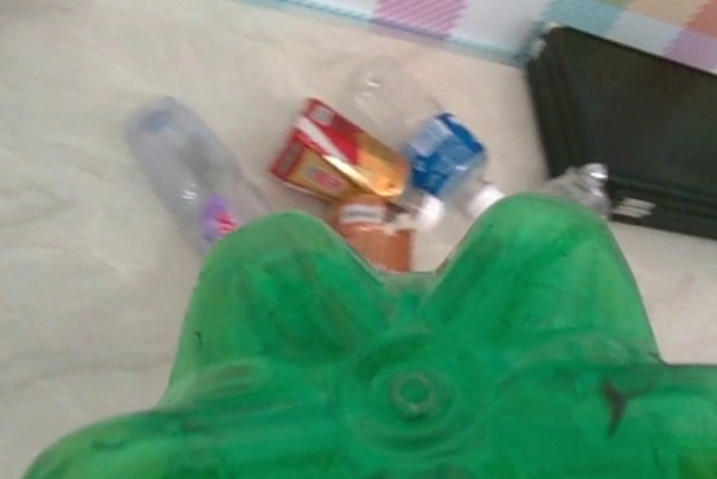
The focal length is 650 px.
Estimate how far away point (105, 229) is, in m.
0.424
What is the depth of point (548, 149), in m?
0.632
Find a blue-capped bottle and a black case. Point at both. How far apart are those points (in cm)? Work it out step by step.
Blue-capped bottle: pixel (396, 108), depth ≈ 52.1 cm
Black case: pixel (686, 141), depth ≈ 64.2 cm
Gap across the image ≈ 28.0 cm
Depth gap = 64.2 - 52.1 = 12.1 cm
Total distance = √(gap across the image² + depth gap²) = √(28.0² + 12.1²) = 30.5 cm
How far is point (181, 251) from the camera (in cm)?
43.7
